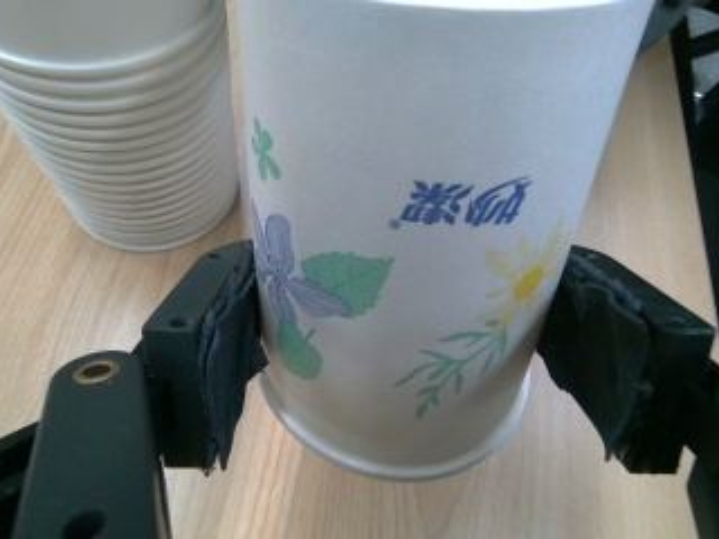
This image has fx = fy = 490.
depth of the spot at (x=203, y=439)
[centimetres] 7.3 cm, roughly.
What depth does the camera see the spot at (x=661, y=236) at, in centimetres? That's 24.9 cm.
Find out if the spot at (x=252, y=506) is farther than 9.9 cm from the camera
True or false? true
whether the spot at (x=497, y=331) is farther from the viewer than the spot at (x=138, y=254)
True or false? false
